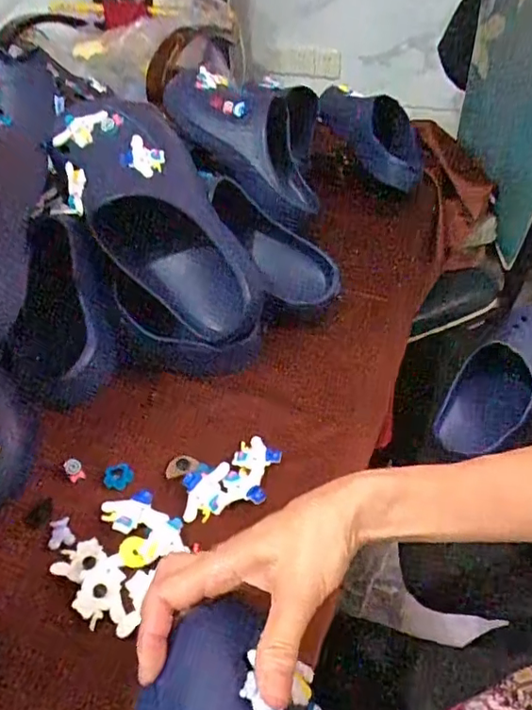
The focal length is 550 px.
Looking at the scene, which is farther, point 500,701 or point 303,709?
point 500,701

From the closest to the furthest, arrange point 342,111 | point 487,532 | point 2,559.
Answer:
point 487,532
point 2,559
point 342,111

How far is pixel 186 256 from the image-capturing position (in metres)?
0.581

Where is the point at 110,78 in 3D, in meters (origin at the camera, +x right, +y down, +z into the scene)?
(-0.515, -0.916, 1.835)

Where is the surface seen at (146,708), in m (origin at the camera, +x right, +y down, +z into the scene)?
(-0.061, 0.181, 0.283)

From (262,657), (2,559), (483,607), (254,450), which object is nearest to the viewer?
(262,657)

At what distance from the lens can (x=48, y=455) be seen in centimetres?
50.5

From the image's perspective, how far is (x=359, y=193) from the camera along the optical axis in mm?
1030

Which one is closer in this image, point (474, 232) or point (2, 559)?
point (2, 559)

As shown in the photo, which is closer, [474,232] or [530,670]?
[530,670]

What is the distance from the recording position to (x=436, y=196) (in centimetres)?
94.1

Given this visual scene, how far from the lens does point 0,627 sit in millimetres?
388

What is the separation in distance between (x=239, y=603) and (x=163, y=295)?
34.1 centimetres

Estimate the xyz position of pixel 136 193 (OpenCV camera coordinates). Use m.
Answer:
(-0.126, -0.157, 0.535)

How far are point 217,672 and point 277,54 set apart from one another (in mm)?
2312

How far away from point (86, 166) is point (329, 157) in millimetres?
534

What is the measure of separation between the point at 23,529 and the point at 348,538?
0.927 feet

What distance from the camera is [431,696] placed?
48.7cm

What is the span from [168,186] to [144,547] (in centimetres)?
33.5

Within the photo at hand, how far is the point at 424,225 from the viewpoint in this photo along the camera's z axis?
3.277 ft

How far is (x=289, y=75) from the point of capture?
2.327 m

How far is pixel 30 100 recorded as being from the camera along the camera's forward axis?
0.699 m

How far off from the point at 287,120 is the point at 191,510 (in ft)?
2.032
